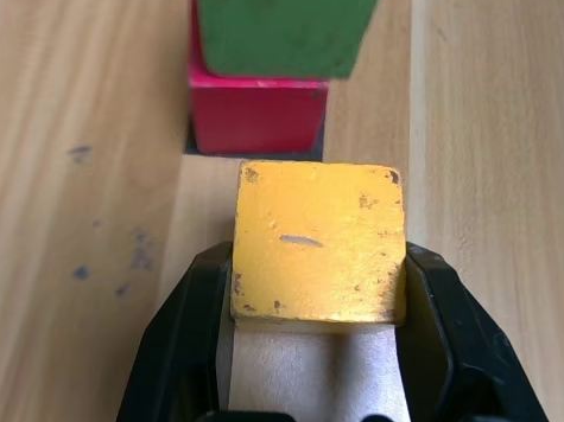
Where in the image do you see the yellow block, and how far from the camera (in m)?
[319,243], 0.109 m

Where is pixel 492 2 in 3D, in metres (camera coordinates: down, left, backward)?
(-0.088, -0.089, -0.201)

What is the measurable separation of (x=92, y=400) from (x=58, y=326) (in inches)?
0.97

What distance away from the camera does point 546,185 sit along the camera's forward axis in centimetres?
17.0

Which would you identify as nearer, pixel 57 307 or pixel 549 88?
pixel 57 307

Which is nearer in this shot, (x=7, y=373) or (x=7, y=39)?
(x=7, y=373)

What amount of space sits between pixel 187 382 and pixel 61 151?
0.383ft

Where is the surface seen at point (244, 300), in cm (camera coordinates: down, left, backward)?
(2.0, 0.8, -10.3)

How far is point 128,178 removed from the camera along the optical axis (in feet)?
0.526

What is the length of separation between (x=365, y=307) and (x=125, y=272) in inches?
3.22

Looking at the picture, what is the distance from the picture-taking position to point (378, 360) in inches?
5.63

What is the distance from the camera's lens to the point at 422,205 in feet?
0.538

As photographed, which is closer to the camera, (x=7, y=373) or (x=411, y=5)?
(x=7, y=373)

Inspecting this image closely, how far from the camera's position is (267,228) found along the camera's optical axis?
0.360ft

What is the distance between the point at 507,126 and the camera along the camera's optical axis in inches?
7.04

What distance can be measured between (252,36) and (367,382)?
0.341ft

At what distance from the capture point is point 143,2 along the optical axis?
18.8 cm

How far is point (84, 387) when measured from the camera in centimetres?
13.5
